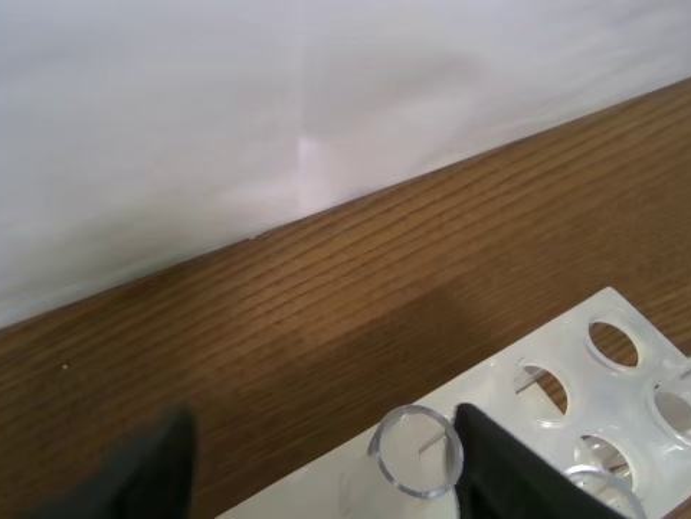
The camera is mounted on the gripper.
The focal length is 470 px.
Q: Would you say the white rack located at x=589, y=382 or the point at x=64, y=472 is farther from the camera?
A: the point at x=64, y=472
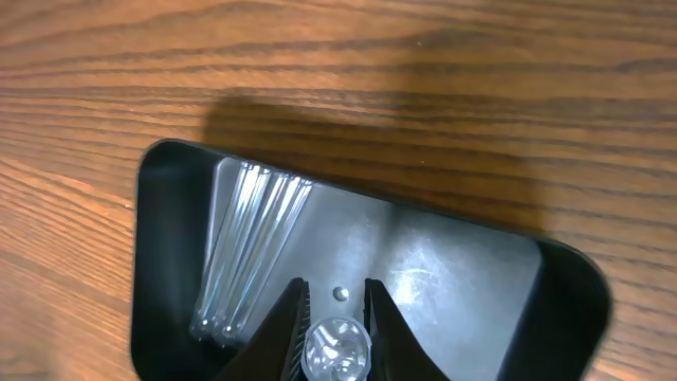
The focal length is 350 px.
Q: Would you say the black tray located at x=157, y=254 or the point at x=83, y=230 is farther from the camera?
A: the point at x=83, y=230
